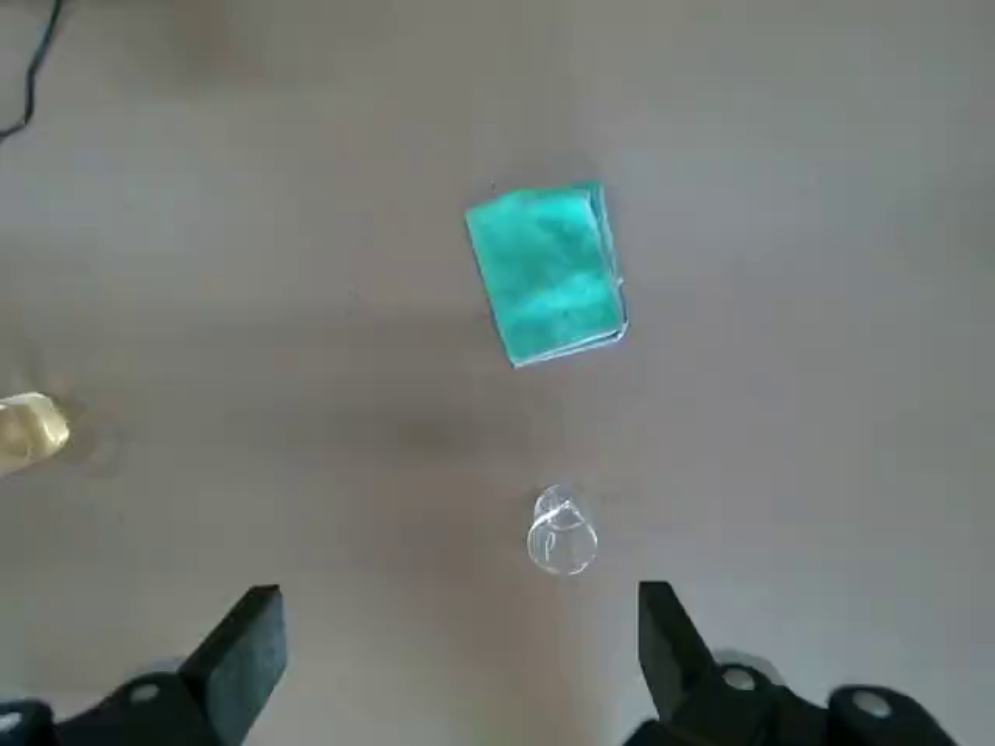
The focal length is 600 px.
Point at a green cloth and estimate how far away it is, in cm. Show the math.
Location: (544, 249)
Edge pixels: (530, 190), (571, 351)
Size in pixels = √((571 - 530)² + (351 - 190)²) = 166 px
Real size ≈ 14.4 cm
Distance = focal length × real size / size in pixels = 600 × 14.4 / 166 = 52.0 cm
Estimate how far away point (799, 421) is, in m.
0.544
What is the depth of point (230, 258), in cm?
56.6
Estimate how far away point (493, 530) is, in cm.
59.6
